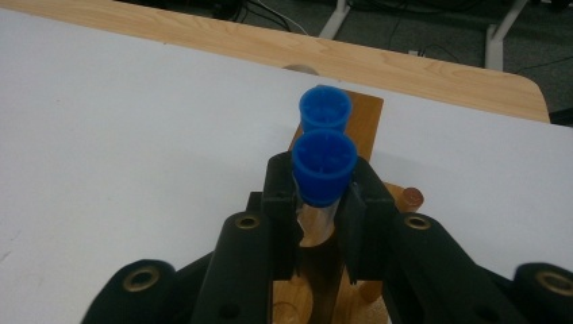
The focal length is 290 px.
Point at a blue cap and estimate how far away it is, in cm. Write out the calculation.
Pixel: (325, 155)
Edge pixels: (293, 168), (353, 168)
Apparent size = 353 - 293 = 60 px
True size ≈ 1.6 cm
Distance from the camera = focal length * true size / apparent size = 290 * 1.6 / 60 = 7.7 cm
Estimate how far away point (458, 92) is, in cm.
30.2
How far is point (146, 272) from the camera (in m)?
0.061
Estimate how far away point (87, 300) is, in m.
0.171
